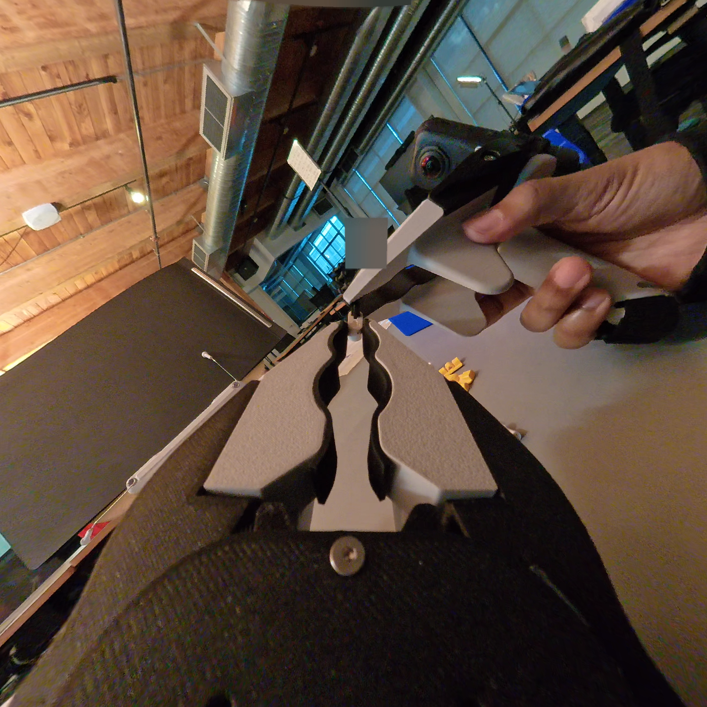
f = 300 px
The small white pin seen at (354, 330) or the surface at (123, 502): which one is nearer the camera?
the small white pin seen at (354, 330)
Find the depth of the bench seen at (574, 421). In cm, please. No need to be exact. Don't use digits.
seventeen centimetres
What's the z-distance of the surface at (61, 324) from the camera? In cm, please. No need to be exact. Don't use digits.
four hundred thirty-seven centimetres
